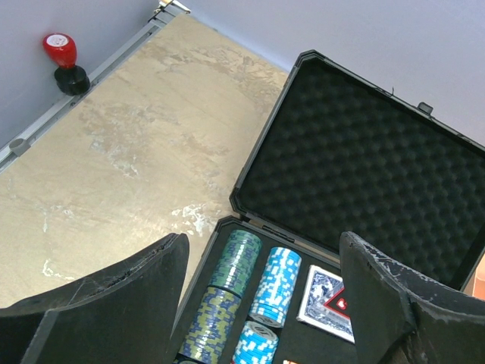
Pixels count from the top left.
[INFO] axial distance tip to the red-topped knob at (59, 45): 0.32 m
[INFO] sideways offset of the red-topped knob at (59, 45) from fingertips: left: 0.27 m
